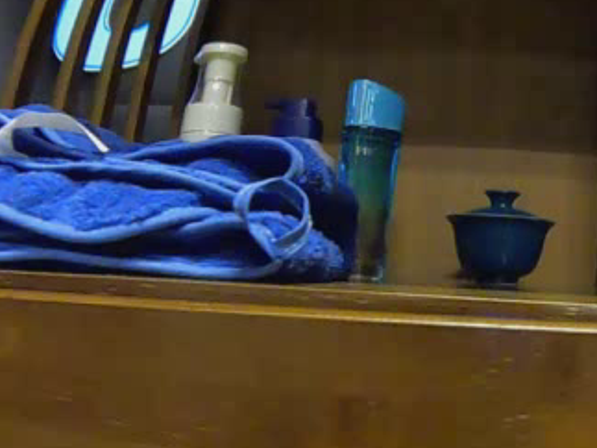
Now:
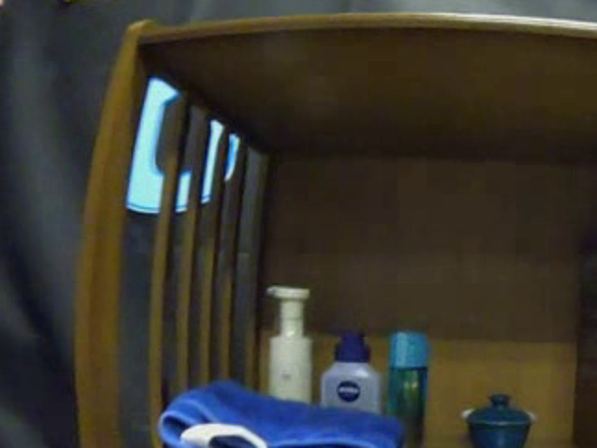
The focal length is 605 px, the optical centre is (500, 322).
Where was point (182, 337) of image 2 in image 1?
[65, 89]
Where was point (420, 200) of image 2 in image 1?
out of view
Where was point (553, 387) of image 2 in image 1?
[571, 217]
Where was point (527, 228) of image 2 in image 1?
[537, 23]
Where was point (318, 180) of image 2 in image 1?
out of view
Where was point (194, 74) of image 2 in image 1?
out of view
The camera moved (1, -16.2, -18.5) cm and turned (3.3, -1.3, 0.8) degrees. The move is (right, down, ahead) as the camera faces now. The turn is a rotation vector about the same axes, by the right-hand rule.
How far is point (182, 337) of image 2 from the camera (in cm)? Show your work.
Same point in image 1: (65, 89)
Lens distortion: too large to triangulate
Depth ≈ 48.1 cm
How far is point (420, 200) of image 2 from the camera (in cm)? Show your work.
Same point in image 1: out of view, so can't triangulate
Depth ≈ 69.3 cm
